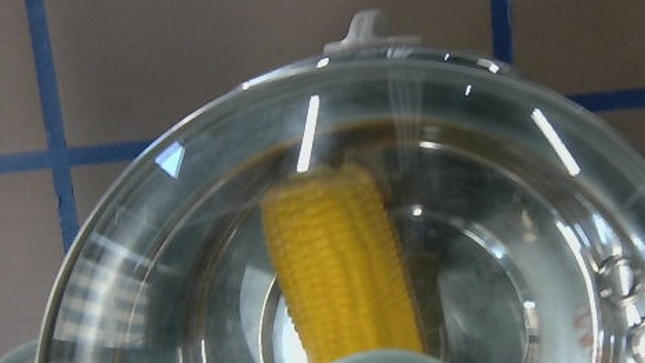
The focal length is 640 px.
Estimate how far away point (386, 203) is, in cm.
26.1
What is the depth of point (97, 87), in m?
0.33
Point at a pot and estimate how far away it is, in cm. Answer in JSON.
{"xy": [571, 301], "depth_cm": 27.0}
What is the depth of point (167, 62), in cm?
32.5
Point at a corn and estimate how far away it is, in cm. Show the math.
Pixel: (332, 244)
Edge pixels: (281, 287), (400, 250)
Span in the image = sqrt((400 - 281)**2 + (287 - 250)**2) = 125 px
True span ~ 4.9 cm
Depth = focal length * true span / span in the image = 640 * 4.9 / 125 = 25.1 cm
